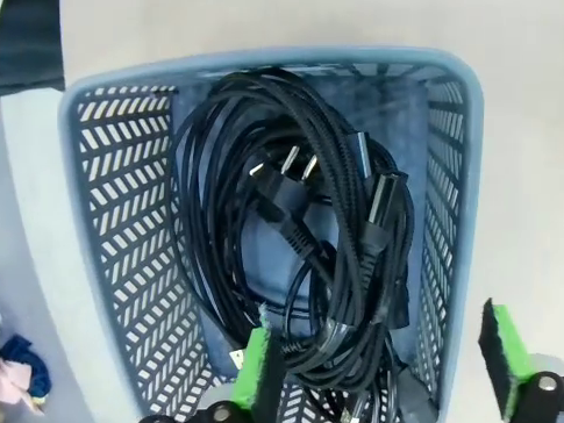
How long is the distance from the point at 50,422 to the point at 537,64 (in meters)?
2.95

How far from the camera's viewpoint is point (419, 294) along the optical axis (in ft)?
1.09

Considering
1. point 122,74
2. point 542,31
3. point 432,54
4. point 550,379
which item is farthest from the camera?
point 542,31

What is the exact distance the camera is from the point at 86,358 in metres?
1.84

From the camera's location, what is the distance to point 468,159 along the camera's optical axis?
0.583 feet

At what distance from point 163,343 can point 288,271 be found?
122mm

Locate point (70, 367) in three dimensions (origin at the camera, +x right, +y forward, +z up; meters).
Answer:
(-1.119, 1.907, -0.789)

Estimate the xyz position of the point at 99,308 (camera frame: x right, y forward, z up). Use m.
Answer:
(-0.123, 0.261, -0.063)

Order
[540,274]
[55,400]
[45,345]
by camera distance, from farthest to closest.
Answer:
[55,400] → [45,345] → [540,274]

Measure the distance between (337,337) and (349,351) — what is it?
17 mm

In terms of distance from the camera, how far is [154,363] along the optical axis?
312mm

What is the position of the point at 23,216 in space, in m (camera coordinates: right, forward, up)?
(-1.149, 1.636, -0.007)

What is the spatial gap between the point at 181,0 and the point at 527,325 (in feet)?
1.33

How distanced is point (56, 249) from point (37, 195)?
0.796ft

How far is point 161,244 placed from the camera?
0.33 meters

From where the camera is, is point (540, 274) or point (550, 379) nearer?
point (550, 379)

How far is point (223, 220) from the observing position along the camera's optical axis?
320 millimetres

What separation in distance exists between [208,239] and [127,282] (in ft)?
0.24

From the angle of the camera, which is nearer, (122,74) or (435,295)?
(122,74)

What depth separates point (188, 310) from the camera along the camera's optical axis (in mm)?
374

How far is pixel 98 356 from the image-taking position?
1.80m

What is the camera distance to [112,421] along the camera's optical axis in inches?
77.90

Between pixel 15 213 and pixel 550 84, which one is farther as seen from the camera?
pixel 15 213
